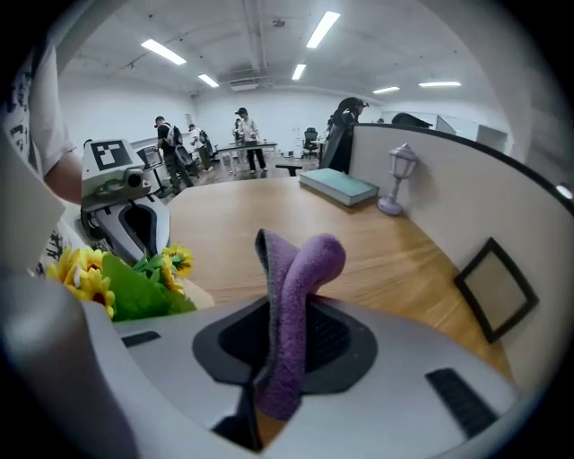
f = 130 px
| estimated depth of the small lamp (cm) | 27.8 |
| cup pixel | not in the image |
